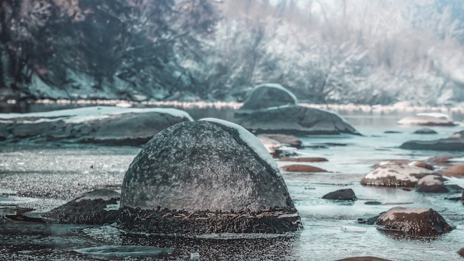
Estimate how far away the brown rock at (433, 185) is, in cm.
717.2
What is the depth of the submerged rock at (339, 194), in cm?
648.8
